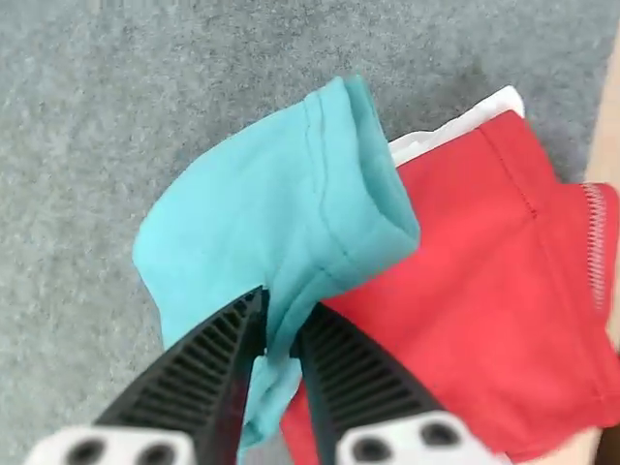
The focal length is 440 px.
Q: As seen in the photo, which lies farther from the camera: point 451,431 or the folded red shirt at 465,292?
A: the folded red shirt at 465,292
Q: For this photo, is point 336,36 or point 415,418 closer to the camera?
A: point 415,418
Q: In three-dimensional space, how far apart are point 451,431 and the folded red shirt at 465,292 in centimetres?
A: roughly 12.7 centimeters
